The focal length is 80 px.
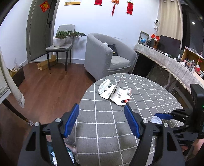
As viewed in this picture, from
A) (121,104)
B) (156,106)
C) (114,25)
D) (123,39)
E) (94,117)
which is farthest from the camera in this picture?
(123,39)

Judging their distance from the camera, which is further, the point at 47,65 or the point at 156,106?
the point at 47,65

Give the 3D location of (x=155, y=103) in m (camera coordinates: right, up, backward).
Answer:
(0.197, -0.069, -0.232)

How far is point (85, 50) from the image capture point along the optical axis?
145.9cm

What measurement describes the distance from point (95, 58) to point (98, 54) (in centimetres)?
8.2

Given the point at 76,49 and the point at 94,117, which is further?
the point at 76,49

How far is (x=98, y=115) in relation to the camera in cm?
16.7

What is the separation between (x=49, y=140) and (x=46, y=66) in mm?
1315

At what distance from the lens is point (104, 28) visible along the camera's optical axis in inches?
47.34

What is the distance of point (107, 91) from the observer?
23.8cm

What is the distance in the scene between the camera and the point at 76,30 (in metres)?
1.18

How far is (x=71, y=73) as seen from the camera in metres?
1.24

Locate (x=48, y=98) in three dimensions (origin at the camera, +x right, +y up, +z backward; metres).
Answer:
(-0.622, -0.160, -0.754)

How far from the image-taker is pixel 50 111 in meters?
0.63

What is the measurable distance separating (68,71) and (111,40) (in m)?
0.95

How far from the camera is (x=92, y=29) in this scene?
1198mm

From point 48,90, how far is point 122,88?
96.8 centimetres

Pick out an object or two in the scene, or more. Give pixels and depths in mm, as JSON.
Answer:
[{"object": "crumpled white wrapper", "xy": [106, 89], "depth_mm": 243}]
